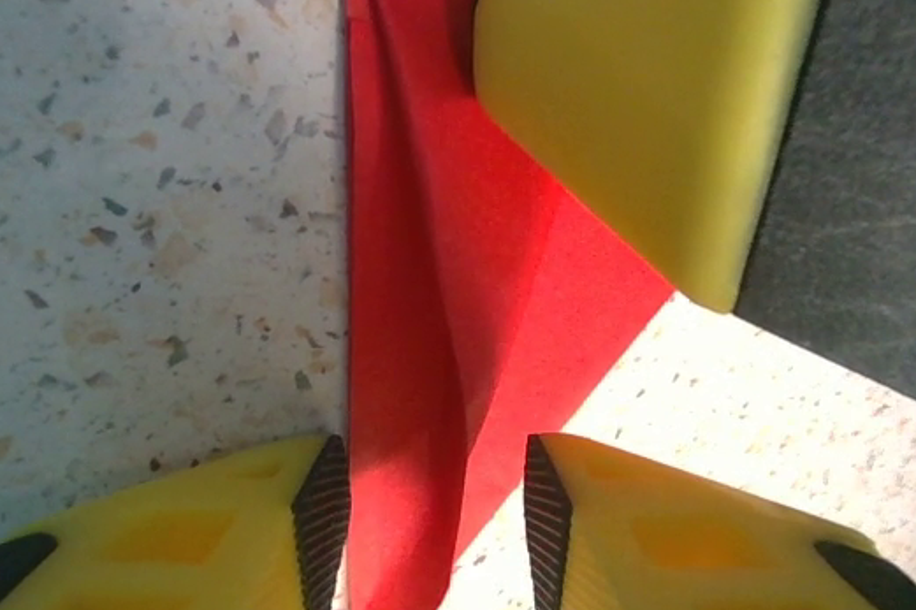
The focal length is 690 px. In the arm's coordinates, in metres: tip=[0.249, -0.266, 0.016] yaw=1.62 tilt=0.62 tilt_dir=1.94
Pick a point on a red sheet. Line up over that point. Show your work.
Red sheet: pixel (498, 301)
Going straight down, the gripper lands at: (407, 442)
Error right in the image: about 0.015 m
Error up in the image: about 0.019 m
Image right, in the arm's axes = (cos(yaw), sin(yaw)) = (cos(1.62), sin(1.62)) = (-0.049, 0.999)
Image up, in the arm's axes = (-sin(yaw), cos(yaw)) = (-0.999, -0.049)
Move = error right * image right + error up * image up = 0.015 * (-0.049, 0.999) + 0.019 * (-0.999, -0.049) = (-0.020, 0.014) m
Goal = tip + move = (0.249, -0.266) + (-0.020, 0.014) = (0.229, -0.252) m
Distance to move = sqrt((-0.020)^2 + 0.014^2) = 0.024 m
Lined up before the move (within 0.02 m)? 0.024 >= 0.02, so no
